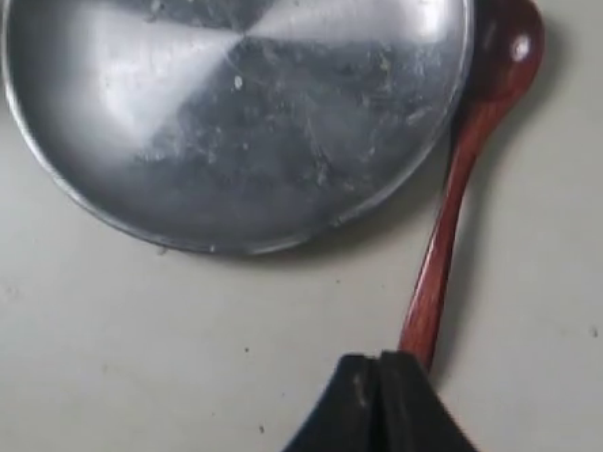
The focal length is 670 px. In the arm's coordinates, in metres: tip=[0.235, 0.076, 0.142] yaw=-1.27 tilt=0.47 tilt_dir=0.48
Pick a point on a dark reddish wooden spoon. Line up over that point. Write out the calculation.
Dark reddish wooden spoon: at (511, 34)
Spot straight below the gripper: (406, 342)
Error right in the image ≈ 0.042 m
Error up in the image ≈ 0.128 m
Image right, in the arm's axes = (cos(yaw), sin(yaw)) = (cos(-1.27), sin(-1.27)) = (0.296, -0.955)
Image up, in the arm's axes = (-sin(yaw), cos(yaw)) = (0.955, 0.296)
Move = error right × image right + error up × image up = 0.042 × (0.296, -0.955) + 0.128 × (0.955, 0.296) = (0.135, -0.002) m
New position = tip + move = (0.235, 0.076) + (0.135, -0.002) = (0.370, 0.074) m
Length of the move = √(0.135² + (-0.002)²) = 0.135 m
Lined up before moving (within 0.02 m)? 0.135 ≥ 0.02, so no
